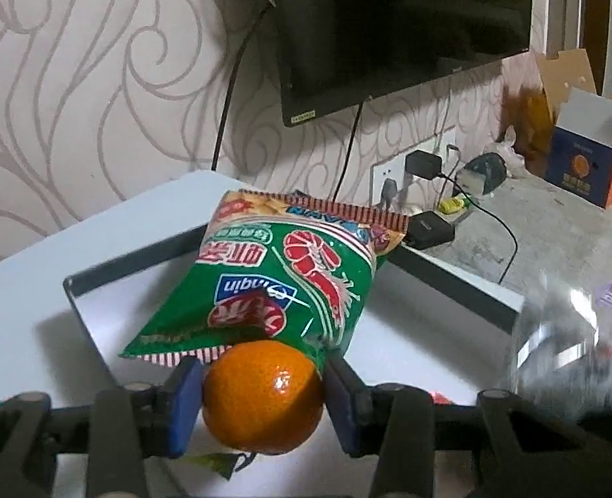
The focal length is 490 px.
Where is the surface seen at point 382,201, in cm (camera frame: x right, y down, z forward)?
(15.6, -9.5, 96.2)

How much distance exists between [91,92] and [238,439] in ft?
1.496

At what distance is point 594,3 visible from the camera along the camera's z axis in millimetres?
2135

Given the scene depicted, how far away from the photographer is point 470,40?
873 mm

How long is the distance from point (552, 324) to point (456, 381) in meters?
0.114

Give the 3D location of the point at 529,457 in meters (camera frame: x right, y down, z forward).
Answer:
(0.038, 0.034, 0.068)

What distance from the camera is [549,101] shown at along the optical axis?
117.2 cm

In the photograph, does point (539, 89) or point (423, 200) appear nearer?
point (423, 200)

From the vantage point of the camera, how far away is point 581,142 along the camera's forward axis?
3.670 feet

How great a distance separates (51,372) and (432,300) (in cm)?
22.2

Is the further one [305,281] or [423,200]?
[423,200]

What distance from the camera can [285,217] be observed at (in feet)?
0.796

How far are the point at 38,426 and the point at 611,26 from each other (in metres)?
3.361

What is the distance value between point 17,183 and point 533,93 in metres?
1.579

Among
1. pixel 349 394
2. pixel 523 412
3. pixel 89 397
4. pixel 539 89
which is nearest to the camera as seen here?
pixel 523 412

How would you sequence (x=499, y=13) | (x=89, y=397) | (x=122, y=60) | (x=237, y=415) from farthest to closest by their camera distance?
1. (x=499, y=13)
2. (x=122, y=60)
3. (x=89, y=397)
4. (x=237, y=415)

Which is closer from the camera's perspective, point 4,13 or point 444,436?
point 444,436

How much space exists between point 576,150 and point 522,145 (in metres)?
0.231

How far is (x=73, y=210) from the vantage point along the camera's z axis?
50.5cm

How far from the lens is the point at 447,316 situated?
0.846 ft

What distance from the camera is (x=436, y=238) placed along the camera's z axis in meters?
0.996

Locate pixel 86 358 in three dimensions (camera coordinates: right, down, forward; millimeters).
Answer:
(-127, 64, 255)

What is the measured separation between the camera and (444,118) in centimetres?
101.8
